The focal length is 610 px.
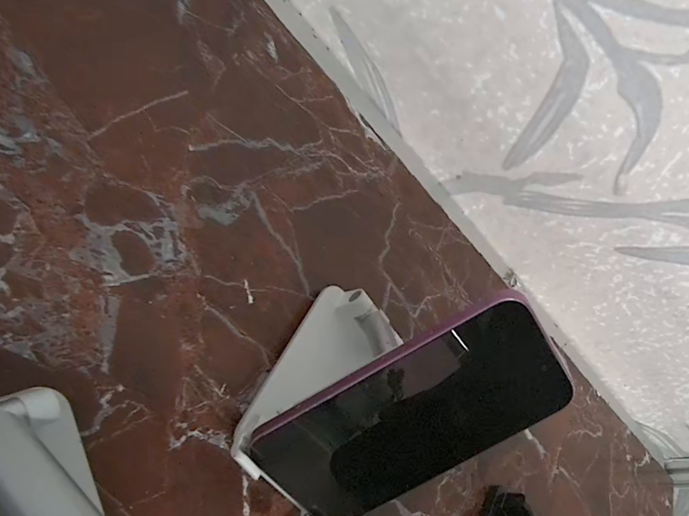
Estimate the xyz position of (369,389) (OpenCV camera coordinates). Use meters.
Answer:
(0.013, 0.055, 0.275)

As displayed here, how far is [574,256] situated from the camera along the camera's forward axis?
1.804 feet

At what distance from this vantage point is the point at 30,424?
0.236 metres

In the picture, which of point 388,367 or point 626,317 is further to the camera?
point 626,317

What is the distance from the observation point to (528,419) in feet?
0.918

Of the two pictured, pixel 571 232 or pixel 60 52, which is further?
pixel 571 232

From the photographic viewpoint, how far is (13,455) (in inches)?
8.66

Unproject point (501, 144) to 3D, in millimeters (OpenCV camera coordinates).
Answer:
(127, -85, 479)

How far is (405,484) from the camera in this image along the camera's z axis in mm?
302

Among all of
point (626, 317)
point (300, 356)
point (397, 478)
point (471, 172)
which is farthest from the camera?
point (626, 317)

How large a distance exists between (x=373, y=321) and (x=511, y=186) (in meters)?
0.210

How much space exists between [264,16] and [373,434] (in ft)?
0.799

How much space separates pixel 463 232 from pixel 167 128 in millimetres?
265

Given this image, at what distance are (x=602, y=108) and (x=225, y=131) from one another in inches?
10.18

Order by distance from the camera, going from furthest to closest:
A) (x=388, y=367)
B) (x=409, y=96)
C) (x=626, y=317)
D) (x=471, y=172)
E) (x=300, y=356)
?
(x=626, y=317)
(x=471, y=172)
(x=409, y=96)
(x=300, y=356)
(x=388, y=367)

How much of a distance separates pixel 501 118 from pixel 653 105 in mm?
112

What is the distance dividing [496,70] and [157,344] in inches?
11.04

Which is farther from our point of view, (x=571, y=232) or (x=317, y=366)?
(x=571, y=232)

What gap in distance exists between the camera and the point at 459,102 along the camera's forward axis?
18.22 inches

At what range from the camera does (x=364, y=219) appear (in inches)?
16.50

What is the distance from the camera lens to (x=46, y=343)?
0.898 ft

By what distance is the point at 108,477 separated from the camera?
0.276 m

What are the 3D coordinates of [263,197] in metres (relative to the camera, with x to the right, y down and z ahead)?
(-0.040, -0.030, 0.364)
